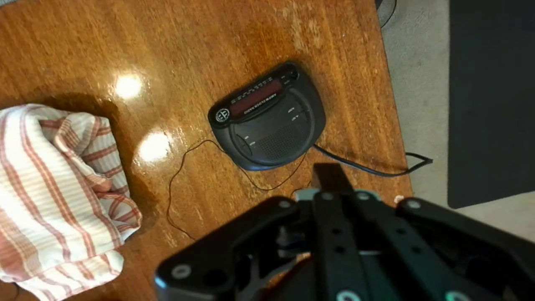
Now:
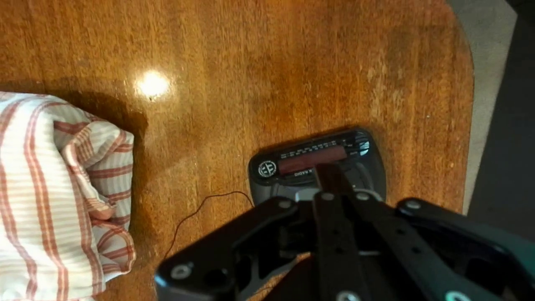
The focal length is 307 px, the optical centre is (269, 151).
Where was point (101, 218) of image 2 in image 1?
[103, 190]
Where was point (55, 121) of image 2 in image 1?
[40, 120]
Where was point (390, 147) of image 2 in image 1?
[321, 71]
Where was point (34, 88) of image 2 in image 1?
[15, 102]
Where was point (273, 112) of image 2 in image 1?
[215, 68]
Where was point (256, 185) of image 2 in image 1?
[217, 130]
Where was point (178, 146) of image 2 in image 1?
[148, 119]
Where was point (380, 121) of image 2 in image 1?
[306, 50]
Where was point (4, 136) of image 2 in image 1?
[4, 142]
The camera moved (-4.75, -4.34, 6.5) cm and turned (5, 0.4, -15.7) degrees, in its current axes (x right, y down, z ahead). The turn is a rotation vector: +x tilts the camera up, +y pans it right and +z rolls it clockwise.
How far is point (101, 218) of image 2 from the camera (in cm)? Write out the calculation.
Match in image 1: (103, 190)
Lens distortion: small
Without the rotation = (103, 190) rotated by (-5, -0.4, 15.7) degrees = (91, 170)
Disparity in y = 170 - 218 = -48 px
Pixels from centre = 170 - 151 = 19 px
Depth = (focal length * move down - pixels from centre * move ahead) / disparity = (307 * (-4.34) - 19 * 6.5) / (-48) = (-1332.38 - 123.5) / (-48) = -1455.88 / (-48) = 30.3 cm
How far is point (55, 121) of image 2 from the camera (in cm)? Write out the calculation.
Match in image 1: (40, 120)
Lens distortion: small
Without the rotation = (40, 120) rotated by (-5, -0.4, 15.7) degrees = (53, 86)
Disparity in y = 86 - 121 = -35 px
Pixels from centre = 86 - 151 = -65 px
Depth = (focal length * move down - pixels from centre * move ahead) / disparity = (307 * (-4.34) - (-65) * 6.5) / (-35) = (-1332.38 - (-422.5)) / (-35) = -909.88 / (-35) = 26.0 cm
